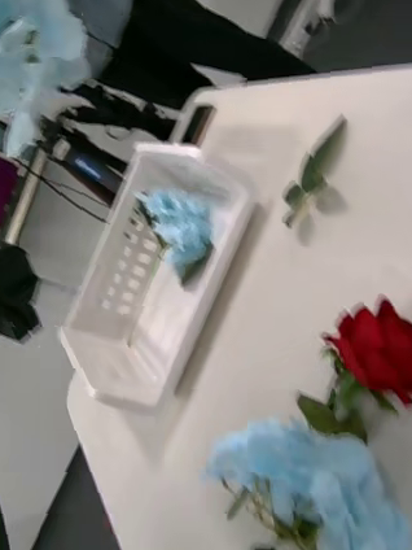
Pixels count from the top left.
<question>depth of point 319,157</question>
<answer>62.1 cm</answer>
<question>Estimate the camera's range to point 307,518.</question>
<answer>40.9 cm</answer>
<question>How far back from the lens is point 381,283?</question>
<answer>48.9 cm</answer>
<question>Which of the two, point 279,151 or point 61,218, is further from the camera?</question>
<answer>Point 61,218</answer>
<question>How far back from the lens is point 303,457?</question>
<answer>41.0 cm</answer>
<question>Please compute the straight-line distance between point 381,283 and point 61,218.</question>
<answer>201.6 cm</answer>
